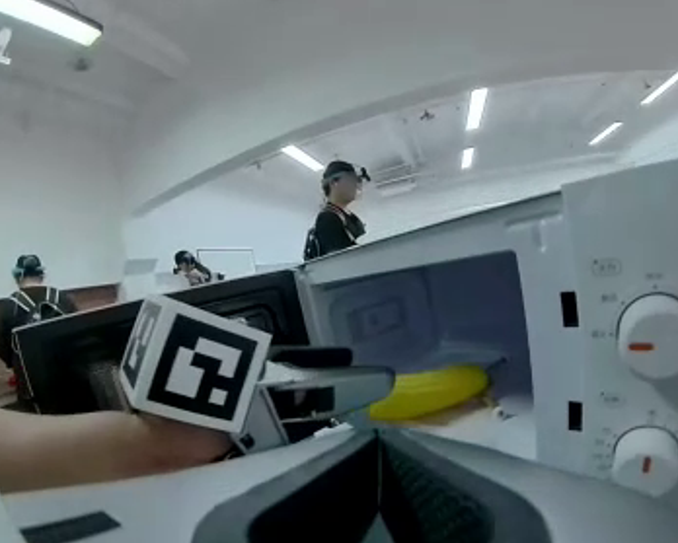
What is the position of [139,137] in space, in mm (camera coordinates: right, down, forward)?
(-2104, -1377, 2696)

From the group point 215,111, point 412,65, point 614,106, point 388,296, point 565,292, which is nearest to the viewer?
point 565,292

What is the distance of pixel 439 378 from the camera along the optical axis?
1.028ft

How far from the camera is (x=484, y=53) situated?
5.089ft

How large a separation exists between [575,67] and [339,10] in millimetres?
1778

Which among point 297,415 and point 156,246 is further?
point 156,246

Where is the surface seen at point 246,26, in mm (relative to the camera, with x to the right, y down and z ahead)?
(-868, -2108, 2126)

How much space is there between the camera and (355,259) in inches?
11.80

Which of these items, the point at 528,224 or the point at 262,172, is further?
the point at 262,172

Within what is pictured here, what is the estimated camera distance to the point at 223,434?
0.584ft

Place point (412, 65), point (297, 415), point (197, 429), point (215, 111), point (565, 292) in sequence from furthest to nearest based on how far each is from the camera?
1. point (215, 111)
2. point (412, 65)
3. point (297, 415)
4. point (197, 429)
5. point (565, 292)

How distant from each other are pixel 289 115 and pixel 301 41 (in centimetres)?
62.9

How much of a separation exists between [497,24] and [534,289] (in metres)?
2.363

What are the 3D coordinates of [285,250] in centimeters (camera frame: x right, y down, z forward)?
(-94.8, -37.6, 520.3)

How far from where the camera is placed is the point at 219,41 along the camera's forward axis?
223.7cm

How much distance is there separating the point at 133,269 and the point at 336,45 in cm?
284.6

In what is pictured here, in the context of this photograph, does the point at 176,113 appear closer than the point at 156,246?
Yes

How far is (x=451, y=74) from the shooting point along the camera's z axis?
5.400ft

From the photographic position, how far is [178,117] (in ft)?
8.110

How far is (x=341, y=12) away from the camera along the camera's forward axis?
1839 mm

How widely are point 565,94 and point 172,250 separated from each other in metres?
5.694

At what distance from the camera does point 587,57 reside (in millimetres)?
1307

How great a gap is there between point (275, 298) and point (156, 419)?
222mm
